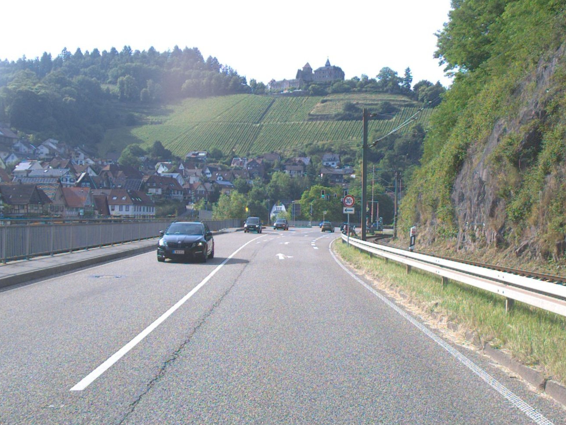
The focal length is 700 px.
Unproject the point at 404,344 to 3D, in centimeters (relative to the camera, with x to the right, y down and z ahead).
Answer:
(156, 161, 891)

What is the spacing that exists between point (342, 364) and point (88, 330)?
13.7ft

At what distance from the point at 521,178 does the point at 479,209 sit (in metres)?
6.52

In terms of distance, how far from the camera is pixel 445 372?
727cm

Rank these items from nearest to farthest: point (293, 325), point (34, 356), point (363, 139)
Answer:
1. point (34, 356)
2. point (293, 325)
3. point (363, 139)

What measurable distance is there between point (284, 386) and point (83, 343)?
136 inches

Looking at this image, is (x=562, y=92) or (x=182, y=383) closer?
(x=182, y=383)

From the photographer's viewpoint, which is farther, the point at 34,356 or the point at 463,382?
the point at 34,356

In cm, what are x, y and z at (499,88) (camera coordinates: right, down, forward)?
(1250, -685, 4027)

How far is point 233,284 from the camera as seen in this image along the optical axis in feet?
57.4

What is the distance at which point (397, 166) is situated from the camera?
76226 millimetres

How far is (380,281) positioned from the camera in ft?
58.9

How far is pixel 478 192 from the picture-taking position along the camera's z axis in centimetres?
3968

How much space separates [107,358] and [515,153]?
1135 inches

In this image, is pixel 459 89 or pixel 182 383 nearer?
pixel 182 383

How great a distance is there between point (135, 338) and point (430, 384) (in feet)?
14.0

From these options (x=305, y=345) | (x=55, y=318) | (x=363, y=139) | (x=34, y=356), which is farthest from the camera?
(x=363, y=139)

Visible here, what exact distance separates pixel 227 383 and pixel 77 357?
231cm

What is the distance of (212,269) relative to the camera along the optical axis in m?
22.5

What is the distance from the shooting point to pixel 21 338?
30.8 ft

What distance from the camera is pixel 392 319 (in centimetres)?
1125

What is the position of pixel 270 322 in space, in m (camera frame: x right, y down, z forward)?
(-0.18, 1.61, 10.75)

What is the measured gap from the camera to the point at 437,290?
12.6 meters
